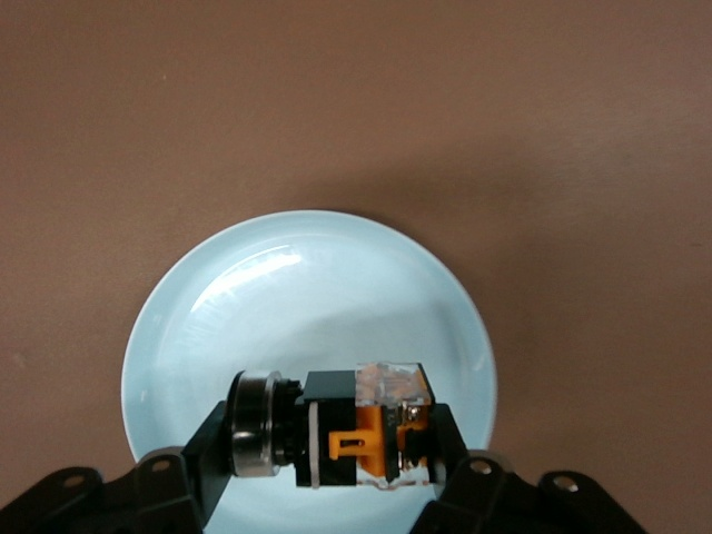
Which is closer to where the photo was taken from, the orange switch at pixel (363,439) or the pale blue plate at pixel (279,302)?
The orange switch is closer to the camera.
